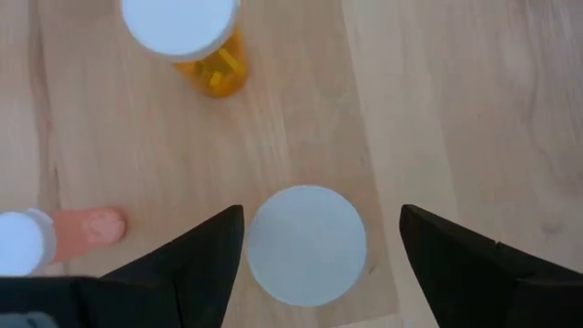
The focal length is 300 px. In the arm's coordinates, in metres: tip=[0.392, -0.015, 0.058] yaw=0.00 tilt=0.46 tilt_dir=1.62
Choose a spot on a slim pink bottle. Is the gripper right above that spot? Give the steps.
Slim pink bottle: pixel (55, 236)
Where the gripper would land: (321, 215)
Gap right in the picture ≈ -0.107 m
Gap up in the picture ≈ -0.010 m
Picture right, in the arm's axes = (cos(yaw), sin(yaw)) = (cos(0.00), sin(0.00)) = (1.000, 0.000)
Picture up, in the arm's axes = (-sin(yaw), cos(yaw)) = (0.000, 1.000)
Move = gap right × picture right + gap up × picture up = -0.107 × (1.000, 0.000) + (-0.010) × (0.000, 1.000) = (-0.107, -0.010) m
Target = tip + move = (0.392, -0.015) + (-0.107, -0.010) = (0.285, -0.025) m
Length of the move = √((-0.107)² + (-0.010)²) = 0.107 m
Lined up (within 0.02 m)? 0.107 ≥ 0.02, so no
